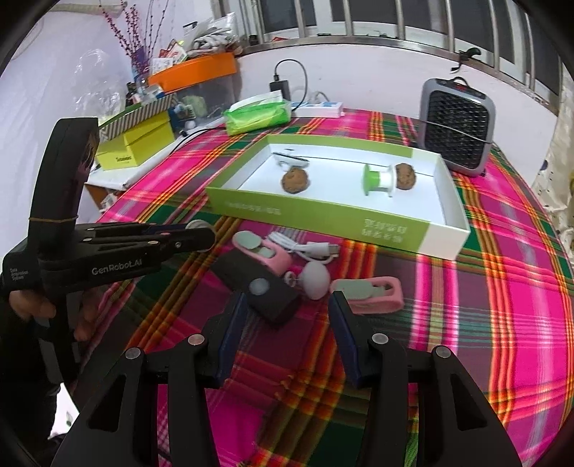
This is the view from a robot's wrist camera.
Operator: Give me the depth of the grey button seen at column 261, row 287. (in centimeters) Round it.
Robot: Estimated at 14 cm.
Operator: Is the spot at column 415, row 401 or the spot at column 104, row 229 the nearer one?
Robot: The closer one is the spot at column 415, row 401.
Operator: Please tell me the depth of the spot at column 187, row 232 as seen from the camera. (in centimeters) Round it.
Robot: Estimated at 16 cm.
